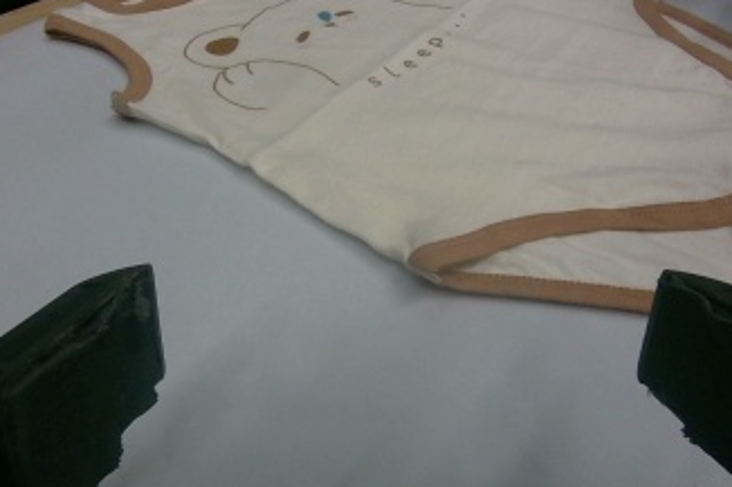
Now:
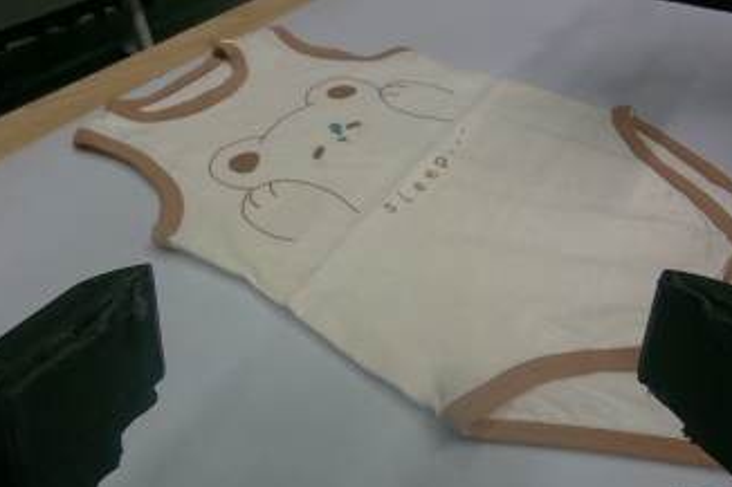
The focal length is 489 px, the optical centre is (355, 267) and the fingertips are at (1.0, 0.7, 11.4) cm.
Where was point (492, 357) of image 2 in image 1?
[476, 213]
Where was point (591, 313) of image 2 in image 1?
[596, 174]
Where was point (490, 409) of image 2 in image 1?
[469, 261]
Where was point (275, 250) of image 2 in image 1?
[243, 118]
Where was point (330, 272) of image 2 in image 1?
[300, 136]
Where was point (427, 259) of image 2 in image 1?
[411, 125]
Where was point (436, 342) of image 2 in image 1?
[412, 198]
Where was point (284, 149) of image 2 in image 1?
[266, 34]
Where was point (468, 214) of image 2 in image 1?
[461, 87]
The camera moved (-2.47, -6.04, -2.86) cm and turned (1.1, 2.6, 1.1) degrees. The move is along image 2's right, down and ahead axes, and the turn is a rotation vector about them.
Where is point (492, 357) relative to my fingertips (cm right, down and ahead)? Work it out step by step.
In image 1: (476, 213)
Lens distortion: small
Corrected for the turn = (476, 213) rotated by (-1.1, -2.6, -1.1) degrees = (452, 221)
Parallax in y = 221 - 357 = -136 px
Pixels from centre = 221 - 267 = -46 px
Depth = (focal length × move down - pixels from centre × move ahead) / parallax = (489 × (-6.04) - (-46) × (-2.86)) / (-136) = (-2953.56 - 131.56) / (-136) = -3085.12 / (-136) = 22.7 cm
Right of the camera = (x - centre x) × depth / focal length = (492 - 355) × 22.7 / 489 = 6.4 cm
Down from the camera = (y - centre y) × depth / focal length = (357 - 267) × 22.7 / 489 = 4.2 cm
From the fingertips = (right, down, depth) - fingertips = (6.4, 4.2, 22.7) - (1.0, 0.7, 11.4) = (5.4, 3.5, 11.3) cm
Between the fingers? no
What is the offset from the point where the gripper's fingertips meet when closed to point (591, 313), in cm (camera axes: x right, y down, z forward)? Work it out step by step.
In image 1: (596, 174)
Lens distortion: small
Corrected for the turn = (596, 174) rotated by (-1.1, -2.6, -1.1) degrees = (567, 181)
Parallax in y = 181 - 313 = -132 px
Pixels from centre = 181 - 267 = -86 px
Depth = (focal length × move down - pixels from centre × move ahead) / parallax = (489 × (-6.04) - (-86) × (-2.86)) / (-132) = (-2953.56 - 245.96) / (-132) = -3199.52 / (-132) = 24.2 cm
Right of the camera = (x - centre x) × depth / focal length = (591 - 355) × 24.2 / 489 = 11.7 cm
Down from the camera = (y - centre y) × depth / focal length = (313 - 267) × 24.2 / 489 = 2.3 cm
From the fingertips = (right, down, depth) - fingertips = (11.7, 2.3, 24.2) - (1.0, 0.7, 11.4) = (10.7, 1.6, 12.8) cm
Between the fingers? no
